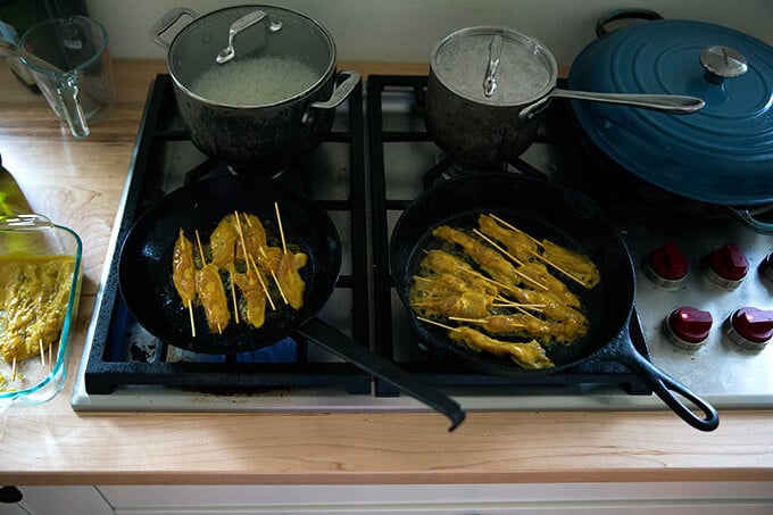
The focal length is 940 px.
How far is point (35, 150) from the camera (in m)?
1.274
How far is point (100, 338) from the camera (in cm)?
108.3
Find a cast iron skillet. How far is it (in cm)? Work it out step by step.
Position in the image: (316, 275)
Opposite edges: (135, 224), (463, 412)
Size in the image = √((463 - 135)² + (412 - 224)²) = 378 px
Actual size ≈ 46.4 cm
Depth = focal length × actual size / size in the image = 940 × 46.4 / 378 = 115.4 cm
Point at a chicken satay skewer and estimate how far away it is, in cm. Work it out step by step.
Position in the image: (205, 263)
Opposite edges: (197, 229), (221, 333)
Size in the image = √((221 - 197)² + (333 - 229)²) = 107 px
Actual size ≈ 12.6 cm
Depth = focal length × actual size / size in the image = 940 × 12.6 / 107 = 110.7 cm
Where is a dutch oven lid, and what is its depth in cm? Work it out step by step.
Position in the image: (256, 59)
Opposite edges: (168, 61), (334, 54)
Size in the image = √((334 - 168)² + (61 - 54)²) = 166 px
Actual size ≈ 21.6 cm
Depth = focal length × actual size / size in the image = 940 × 21.6 / 166 = 122.3 cm
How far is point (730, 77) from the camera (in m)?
1.171
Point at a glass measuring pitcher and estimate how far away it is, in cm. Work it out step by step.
Position in the image: (71, 68)
Opposite edges: (57, 18), (88, 134)
Size in the image = √((88 - 57)² + (134 - 18)²) = 120 px
Actual size ≈ 16.4 cm
Depth = focal length × actual size / size in the image = 940 × 16.4 / 120 = 128.5 cm
